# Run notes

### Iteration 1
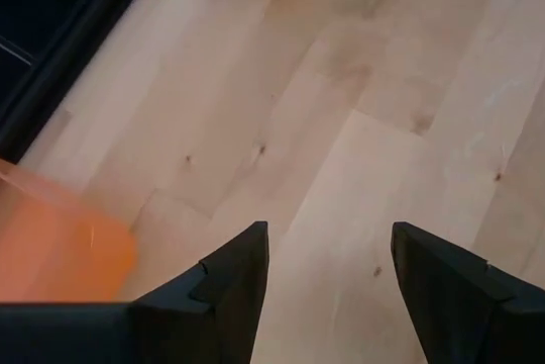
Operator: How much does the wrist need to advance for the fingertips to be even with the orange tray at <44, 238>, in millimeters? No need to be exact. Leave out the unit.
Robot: 100

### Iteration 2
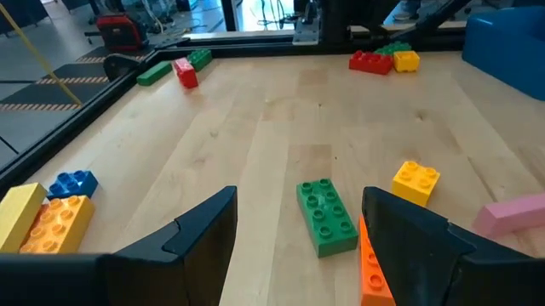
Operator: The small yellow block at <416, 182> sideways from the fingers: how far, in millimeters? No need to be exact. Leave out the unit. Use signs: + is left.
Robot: -113
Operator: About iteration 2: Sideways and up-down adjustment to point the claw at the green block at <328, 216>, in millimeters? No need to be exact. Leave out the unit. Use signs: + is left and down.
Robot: (-32, 66)
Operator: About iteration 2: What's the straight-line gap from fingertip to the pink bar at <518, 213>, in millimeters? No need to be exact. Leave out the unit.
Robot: 197
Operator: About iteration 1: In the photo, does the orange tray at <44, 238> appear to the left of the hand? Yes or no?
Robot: Yes
